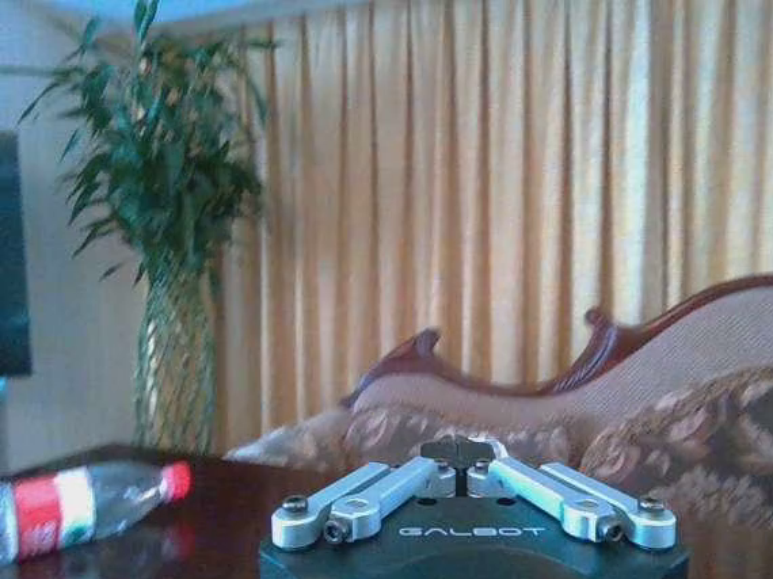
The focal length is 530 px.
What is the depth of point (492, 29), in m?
2.246
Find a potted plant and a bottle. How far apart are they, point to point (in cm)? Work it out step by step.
Potted plant: at (160, 179), depth ~ 192.0 cm
Bottle: at (88, 502), depth ~ 47.1 cm
Gap in the image plane ~ 96.9 cm
Depth gap = 192.0 - 47.1 = 144.9 cm
Distance = sqrt(gap in the image plane**2 + depth gap**2) = sqrt(96.9**2 + 144.9**2) = 174.3 cm
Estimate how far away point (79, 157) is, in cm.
249.4
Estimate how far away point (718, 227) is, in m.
2.057
